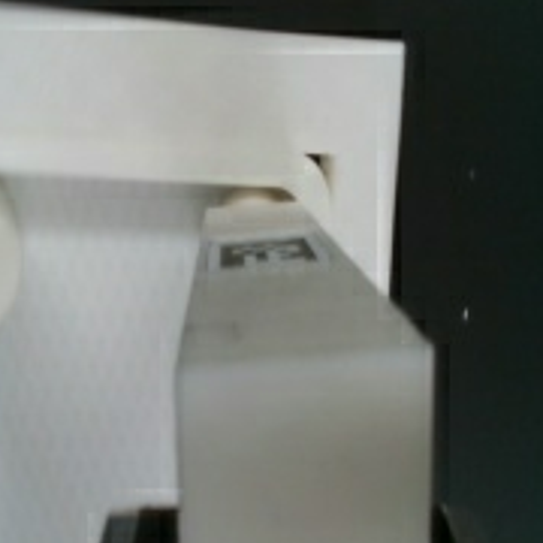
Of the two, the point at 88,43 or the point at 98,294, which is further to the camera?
the point at 98,294

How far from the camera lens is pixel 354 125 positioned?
6.07 inches

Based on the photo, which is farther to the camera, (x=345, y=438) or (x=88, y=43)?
(x=88, y=43)

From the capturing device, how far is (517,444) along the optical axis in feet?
0.672

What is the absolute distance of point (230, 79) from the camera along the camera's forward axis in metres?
0.150

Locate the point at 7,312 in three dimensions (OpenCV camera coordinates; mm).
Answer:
(-99, 9, 177)

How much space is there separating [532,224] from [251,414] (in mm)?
168

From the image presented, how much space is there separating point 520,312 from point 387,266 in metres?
0.074

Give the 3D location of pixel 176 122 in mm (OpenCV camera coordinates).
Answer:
(-30, -26, 150)

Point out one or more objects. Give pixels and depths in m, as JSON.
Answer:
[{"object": "white leg", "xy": [288, 411], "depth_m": 0.064}]

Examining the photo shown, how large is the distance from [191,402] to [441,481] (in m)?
0.169

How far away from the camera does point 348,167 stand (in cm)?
15.6

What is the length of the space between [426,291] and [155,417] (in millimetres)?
113

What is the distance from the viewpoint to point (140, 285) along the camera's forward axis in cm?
18.3

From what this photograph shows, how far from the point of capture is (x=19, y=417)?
0.608 ft

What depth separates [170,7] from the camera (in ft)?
0.563

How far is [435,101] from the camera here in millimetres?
183

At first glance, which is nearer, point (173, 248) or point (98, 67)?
point (98, 67)
